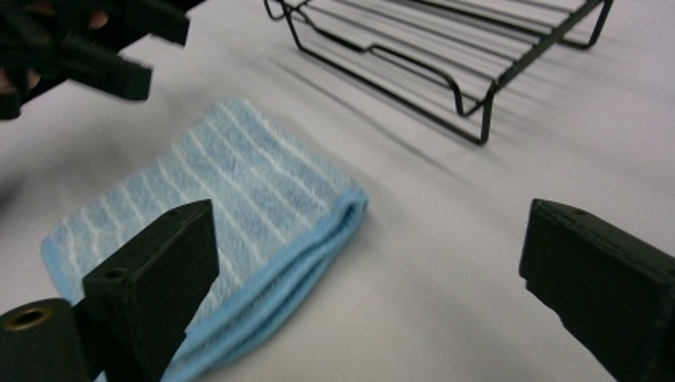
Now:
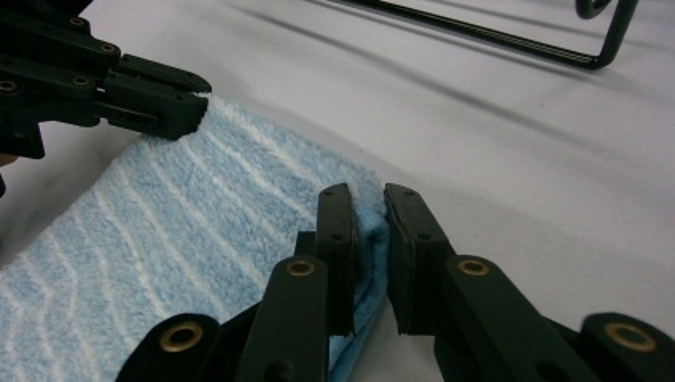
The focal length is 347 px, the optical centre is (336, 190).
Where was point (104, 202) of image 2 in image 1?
[164, 174]
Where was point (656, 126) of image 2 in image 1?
[501, 179]
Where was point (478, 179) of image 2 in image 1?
[408, 193]
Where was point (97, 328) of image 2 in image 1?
hidden
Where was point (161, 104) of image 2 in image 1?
moved
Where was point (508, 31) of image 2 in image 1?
[443, 116]
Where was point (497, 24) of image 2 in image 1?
[438, 111]
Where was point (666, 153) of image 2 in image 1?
[501, 193]
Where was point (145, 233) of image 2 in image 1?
[194, 196]
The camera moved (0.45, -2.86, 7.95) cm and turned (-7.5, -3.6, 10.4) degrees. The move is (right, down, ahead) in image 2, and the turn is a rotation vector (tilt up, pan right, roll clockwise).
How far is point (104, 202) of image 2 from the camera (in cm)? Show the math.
In image 1: (164, 174)
Lens distortion: small
With the camera's turn undone = (164, 174) rotated by (7.5, 3.6, -10.4) degrees = (185, 158)
Parallax in x = 185 - 104 = 81 px
Pixels from centre = 185 - 336 = -151 px
Depth = (focal length * move right - pixels from centre * move ahead) / parallax = (347 * 0.45 - (-151) * 7.95) / 81 = (156.15 - (-1200.45)) / 81 = 1356.6 / 81 = 16.7 cm
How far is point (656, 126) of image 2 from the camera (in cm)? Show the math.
In image 1: (501, 179)
Lens distortion: small
With the camera's turn undone = (501, 179) rotated by (7.5, 3.6, -10.4) degrees = (523, 99)
Parallax in x = 523 - 656 = -133 px
Pixels from centre = 523 - 336 = 187 px
Depth = (focal length * move right - pixels from centre * move ahead) / parallax = (347 * 0.45 - 187 * 7.95) / (-133) = (156.15 - 1486.65) / (-133) = -1330.5 / (-133) = 10.0 cm
